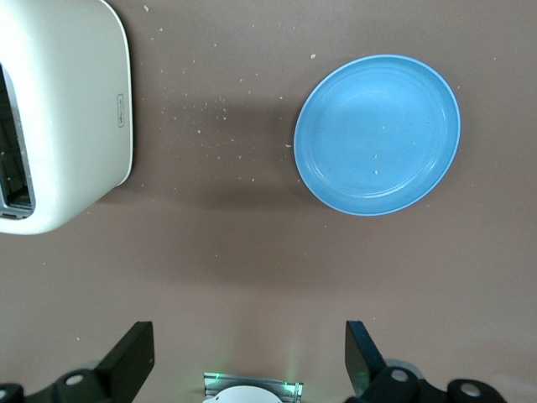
<question>Moving the white toaster horizontally to reach the blue plate located at (377, 133): right or left? Format: JSON</question>
<answer>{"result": "right"}</answer>
<question>The white toaster doesn't move, so does the blue plate located at (377, 133) have to travel farther from the camera or closer to the camera to get to it? Format: JSON</question>
<answer>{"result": "closer"}</answer>
<question>Should the gripper move down or up in the image to stay away from the white toaster? Format: JSON</question>
<answer>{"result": "down"}</answer>
